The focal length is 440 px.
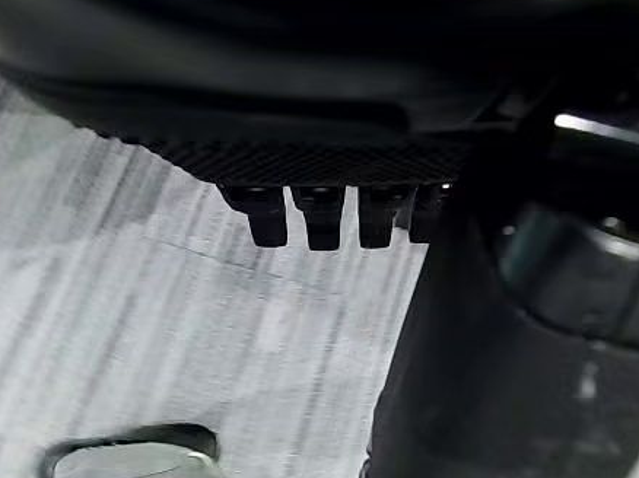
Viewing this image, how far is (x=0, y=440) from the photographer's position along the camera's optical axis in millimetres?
579

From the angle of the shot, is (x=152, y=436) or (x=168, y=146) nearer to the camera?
(x=168, y=146)

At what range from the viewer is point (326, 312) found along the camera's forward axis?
628 mm

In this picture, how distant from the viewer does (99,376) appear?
0.605 meters

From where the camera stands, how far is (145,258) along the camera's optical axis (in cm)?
66.3

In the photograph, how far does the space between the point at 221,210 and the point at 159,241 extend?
0.324ft

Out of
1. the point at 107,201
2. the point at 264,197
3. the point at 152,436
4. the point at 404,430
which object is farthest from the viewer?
the point at 107,201

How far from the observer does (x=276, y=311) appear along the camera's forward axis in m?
0.631

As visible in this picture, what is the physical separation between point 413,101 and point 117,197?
717 mm

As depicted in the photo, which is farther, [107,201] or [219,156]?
[107,201]

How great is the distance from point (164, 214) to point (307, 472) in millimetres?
423

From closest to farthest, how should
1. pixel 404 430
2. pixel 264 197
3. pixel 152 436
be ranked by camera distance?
pixel 404 430 < pixel 264 197 < pixel 152 436

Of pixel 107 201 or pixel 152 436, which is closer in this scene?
pixel 152 436

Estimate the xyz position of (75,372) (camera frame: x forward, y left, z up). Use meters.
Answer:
(0.608, 0.331, -0.183)

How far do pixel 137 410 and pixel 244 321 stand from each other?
18.1 cm

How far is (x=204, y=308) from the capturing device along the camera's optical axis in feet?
2.083

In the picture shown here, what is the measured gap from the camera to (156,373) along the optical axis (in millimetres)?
604

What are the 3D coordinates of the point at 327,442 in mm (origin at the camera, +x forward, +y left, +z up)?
(566, -11, -272)

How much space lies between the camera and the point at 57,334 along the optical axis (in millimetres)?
627

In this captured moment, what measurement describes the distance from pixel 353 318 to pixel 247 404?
0.188m

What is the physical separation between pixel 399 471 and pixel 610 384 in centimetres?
3.3

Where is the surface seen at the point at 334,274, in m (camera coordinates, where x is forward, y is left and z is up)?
(0.647, -0.023, -0.053)

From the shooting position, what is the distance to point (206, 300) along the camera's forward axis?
63.8 centimetres
